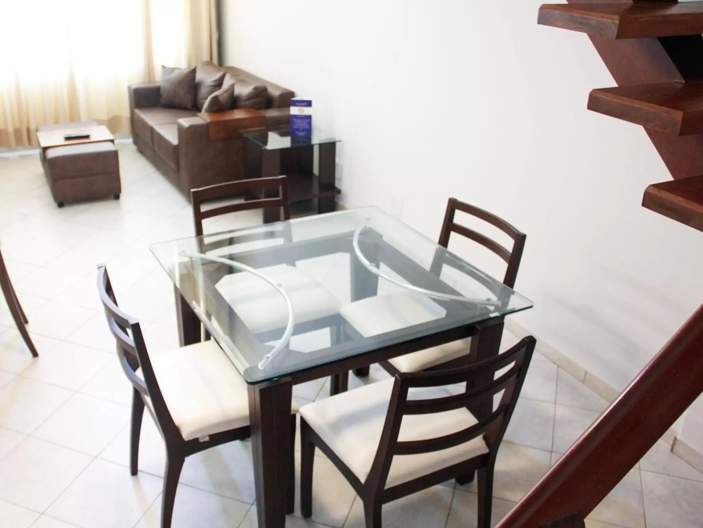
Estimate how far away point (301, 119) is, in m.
4.477
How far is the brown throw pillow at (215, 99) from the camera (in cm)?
491.4
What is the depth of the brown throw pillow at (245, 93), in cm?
498.8
